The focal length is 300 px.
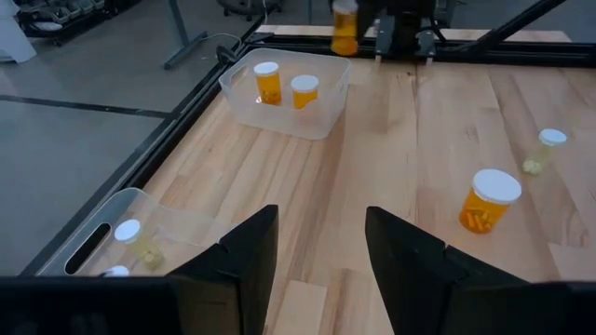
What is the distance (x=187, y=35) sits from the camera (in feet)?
10.247

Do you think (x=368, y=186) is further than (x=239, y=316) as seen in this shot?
Yes

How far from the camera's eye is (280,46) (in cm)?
73.3

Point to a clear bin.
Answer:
[320,117]

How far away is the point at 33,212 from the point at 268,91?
5.764 ft

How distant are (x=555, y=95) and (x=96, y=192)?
1.958m

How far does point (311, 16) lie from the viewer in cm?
290.3

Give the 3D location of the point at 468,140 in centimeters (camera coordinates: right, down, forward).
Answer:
(26.4, -4.8, 46.9)

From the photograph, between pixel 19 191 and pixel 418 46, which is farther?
pixel 19 191

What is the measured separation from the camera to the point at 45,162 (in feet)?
6.128

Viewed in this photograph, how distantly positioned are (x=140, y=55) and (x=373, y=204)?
323.3 centimetres

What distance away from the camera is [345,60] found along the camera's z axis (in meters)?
0.508

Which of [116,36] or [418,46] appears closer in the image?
[418,46]

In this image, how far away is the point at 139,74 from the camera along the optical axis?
262.9cm

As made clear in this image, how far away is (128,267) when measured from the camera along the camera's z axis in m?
0.352

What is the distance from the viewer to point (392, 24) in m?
0.665

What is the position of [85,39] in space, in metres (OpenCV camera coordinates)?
(-2.389, -1.456, 3.314)

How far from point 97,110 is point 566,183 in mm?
2702
